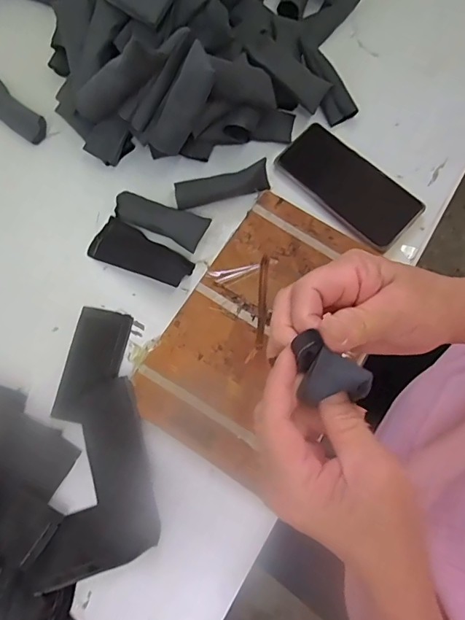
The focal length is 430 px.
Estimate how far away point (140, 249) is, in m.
0.452
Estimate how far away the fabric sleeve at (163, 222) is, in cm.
46.6
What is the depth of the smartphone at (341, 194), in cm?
48.3
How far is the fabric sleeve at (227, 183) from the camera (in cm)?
46.8
